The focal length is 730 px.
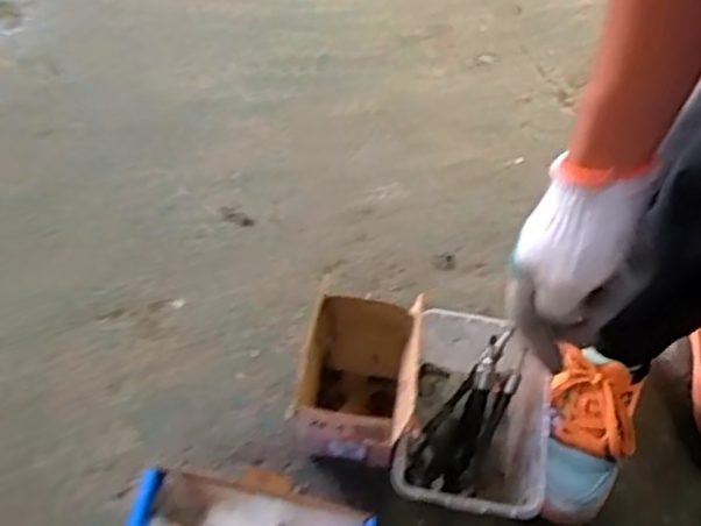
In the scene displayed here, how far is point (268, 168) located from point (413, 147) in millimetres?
205

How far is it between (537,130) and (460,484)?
516 mm

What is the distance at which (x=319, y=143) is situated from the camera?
3.360 ft

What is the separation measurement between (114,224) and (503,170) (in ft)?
1.743

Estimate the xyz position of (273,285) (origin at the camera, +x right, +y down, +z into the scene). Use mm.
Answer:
(-100, 29, 943)

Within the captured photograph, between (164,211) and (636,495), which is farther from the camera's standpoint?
(164,211)

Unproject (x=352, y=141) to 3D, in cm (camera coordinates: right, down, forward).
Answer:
(0.2, -17.1, 102.5)

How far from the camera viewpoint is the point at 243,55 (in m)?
1.082

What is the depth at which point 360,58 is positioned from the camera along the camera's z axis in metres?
1.097

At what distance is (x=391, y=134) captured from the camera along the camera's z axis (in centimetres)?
103.2

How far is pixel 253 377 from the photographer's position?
887mm

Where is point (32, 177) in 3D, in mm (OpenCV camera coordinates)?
(-429, -115, 985)

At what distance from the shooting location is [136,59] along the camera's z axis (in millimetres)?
1084

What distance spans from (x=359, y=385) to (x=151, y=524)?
0.278 metres

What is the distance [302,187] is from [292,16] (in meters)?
0.304

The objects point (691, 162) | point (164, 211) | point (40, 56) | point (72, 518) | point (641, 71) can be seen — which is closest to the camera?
point (641, 71)

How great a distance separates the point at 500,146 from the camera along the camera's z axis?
3.379 feet

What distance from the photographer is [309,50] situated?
110.1 cm

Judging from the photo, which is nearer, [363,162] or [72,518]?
[72,518]

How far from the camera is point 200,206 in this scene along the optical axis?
990 millimetres

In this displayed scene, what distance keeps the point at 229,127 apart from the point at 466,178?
1.110ft

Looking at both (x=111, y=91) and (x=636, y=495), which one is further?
(x=111, y=91)

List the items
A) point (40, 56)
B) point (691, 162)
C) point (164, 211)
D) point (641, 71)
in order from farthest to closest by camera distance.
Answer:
point (40, 56) > point (164, 211) > point (691, 162) > point (641, 71)
